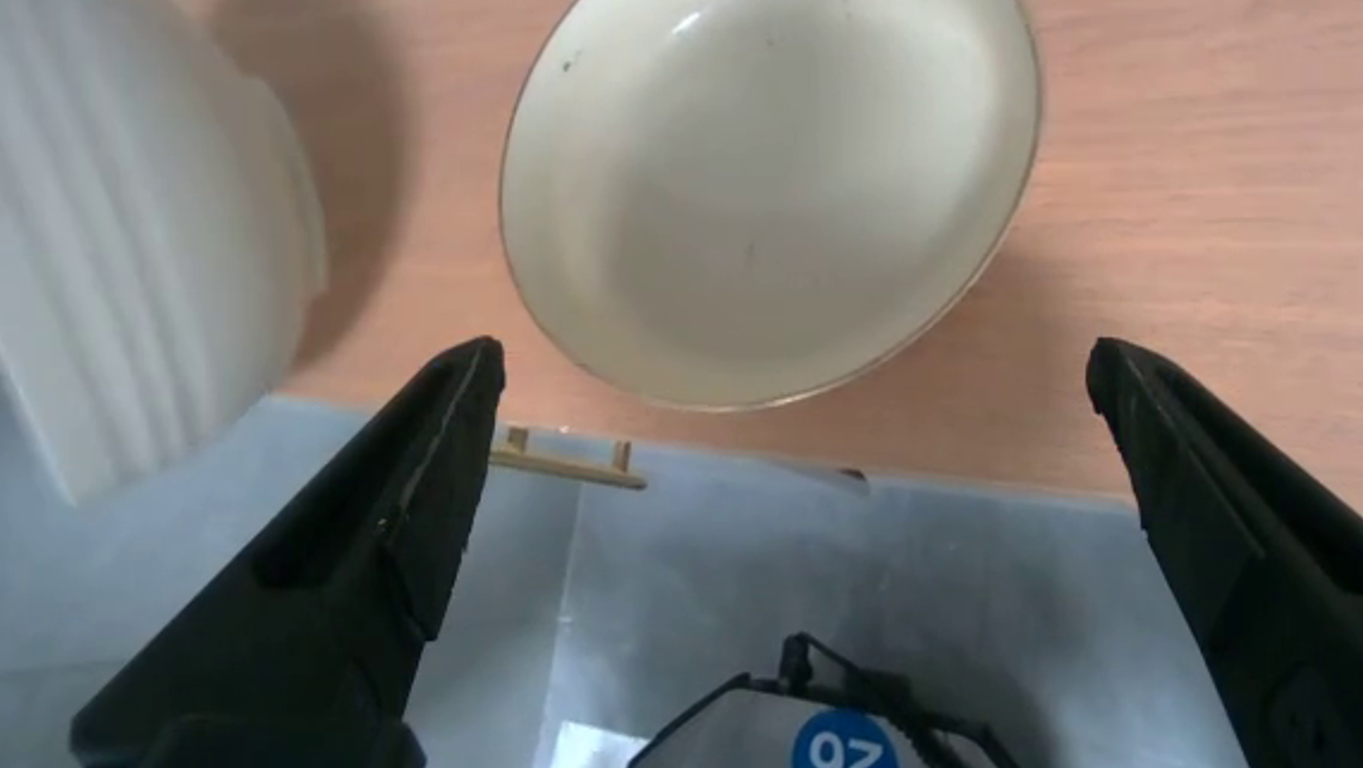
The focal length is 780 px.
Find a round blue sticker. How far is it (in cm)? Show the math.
Position in the image: (845, 762)
Endpoints: (792, 752), (893, 752)
Span in the image = 893 - 792 = 101 px
Physical span: about 9.1 cm
Distance = focal length * physical span / span in the image = 780 * 9.1 / 101 = 70.3 cm
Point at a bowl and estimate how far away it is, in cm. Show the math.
Position in the image: (775, 130)
Endpoints: (503, 179), (1027, 179)
Span in the image = 1027 - 503 = 524 px
Physical span: about 13.6 cm
Distance = focal length * physical span / span in the image = 780 * 13.6 / 524 = 20.2 cm
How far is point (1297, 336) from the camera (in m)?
0.169
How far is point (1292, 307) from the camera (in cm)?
17.0
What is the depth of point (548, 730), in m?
1.062
